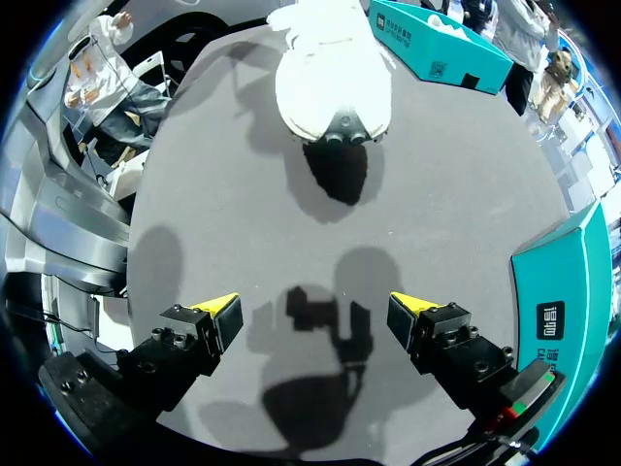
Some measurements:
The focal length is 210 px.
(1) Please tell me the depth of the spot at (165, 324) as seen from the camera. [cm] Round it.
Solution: 6 cm
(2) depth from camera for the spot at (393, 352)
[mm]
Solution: 184 mm
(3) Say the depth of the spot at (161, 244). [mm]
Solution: 247 mm
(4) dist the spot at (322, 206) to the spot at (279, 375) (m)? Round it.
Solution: 0.21 m
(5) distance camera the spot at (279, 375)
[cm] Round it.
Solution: 18 cm
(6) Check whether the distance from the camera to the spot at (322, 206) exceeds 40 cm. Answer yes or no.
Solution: no
